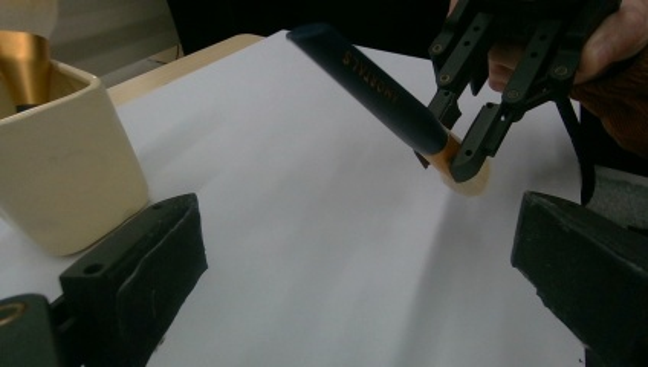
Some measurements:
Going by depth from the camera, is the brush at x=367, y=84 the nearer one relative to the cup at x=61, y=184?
Yes.

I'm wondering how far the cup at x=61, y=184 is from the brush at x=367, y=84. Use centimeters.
Around 20.4 centimeters, point to point.

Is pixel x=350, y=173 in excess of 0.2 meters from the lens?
Yes.

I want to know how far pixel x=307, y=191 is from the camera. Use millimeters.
It's about 296 millimeters away.

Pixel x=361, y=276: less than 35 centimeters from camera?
Yes.

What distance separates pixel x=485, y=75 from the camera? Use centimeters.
22.6 centimeters.

